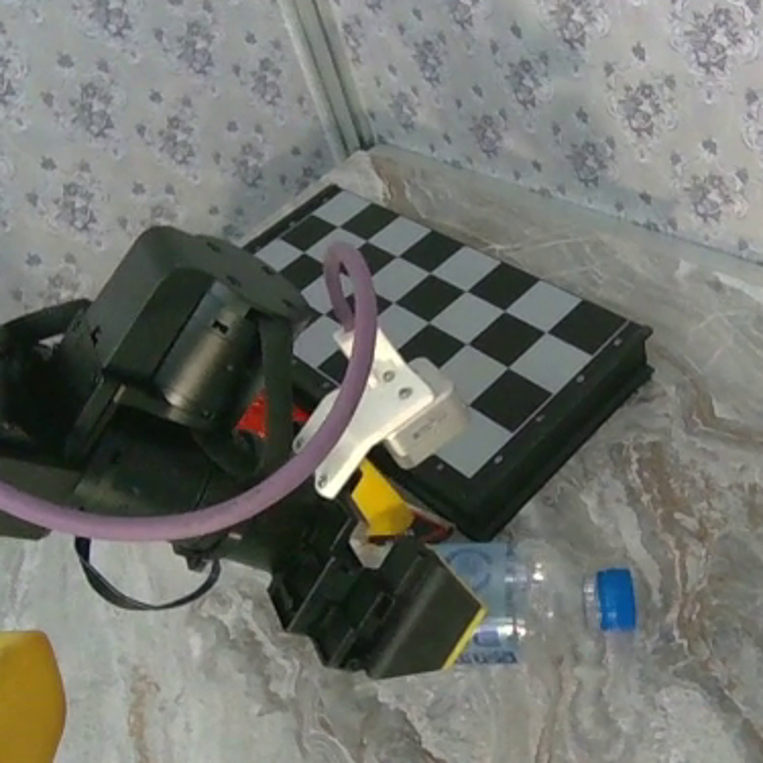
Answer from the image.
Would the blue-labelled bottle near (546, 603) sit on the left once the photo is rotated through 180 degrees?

yes

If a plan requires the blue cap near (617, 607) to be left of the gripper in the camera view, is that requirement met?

no

